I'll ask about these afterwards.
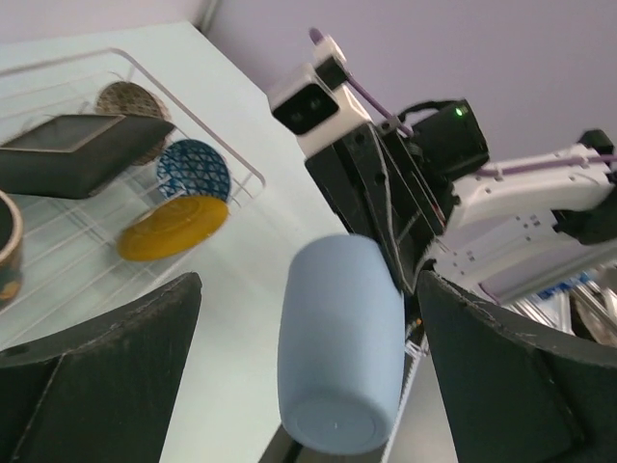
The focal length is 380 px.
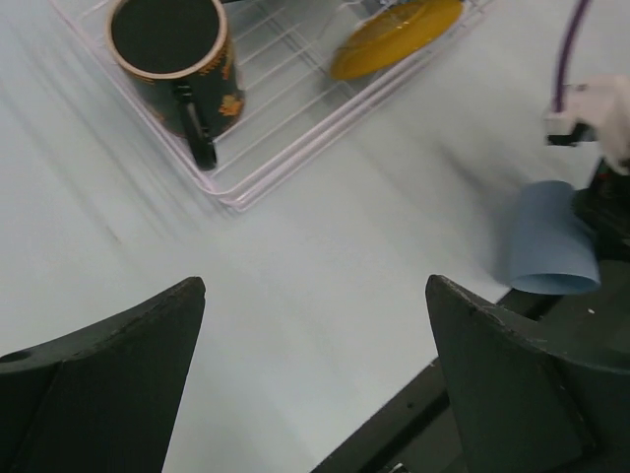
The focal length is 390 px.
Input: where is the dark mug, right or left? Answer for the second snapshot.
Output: Left.
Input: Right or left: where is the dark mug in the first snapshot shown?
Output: Left.
